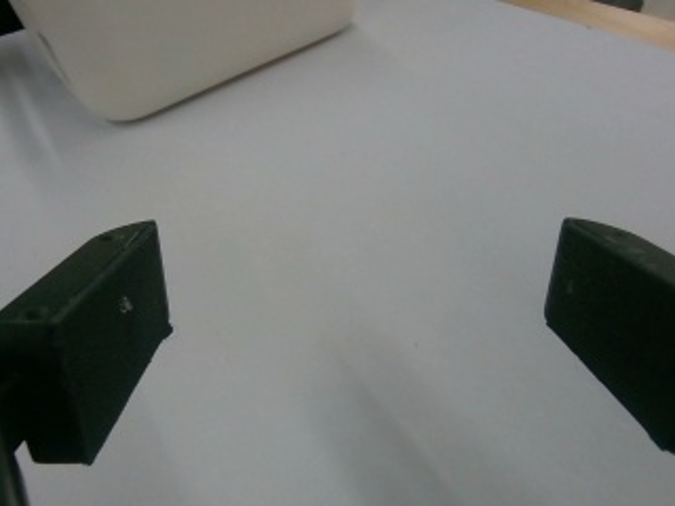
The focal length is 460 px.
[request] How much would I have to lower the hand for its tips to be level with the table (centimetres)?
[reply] 8.0 cm
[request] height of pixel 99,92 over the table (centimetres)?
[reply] 3.1 cm
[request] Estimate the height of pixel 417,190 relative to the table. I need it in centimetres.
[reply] 0.0 cm
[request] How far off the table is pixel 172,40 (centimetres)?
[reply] 5.1 cm
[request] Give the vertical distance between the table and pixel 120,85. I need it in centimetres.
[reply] 3.3 cm
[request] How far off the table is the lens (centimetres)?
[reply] 16.7 cm
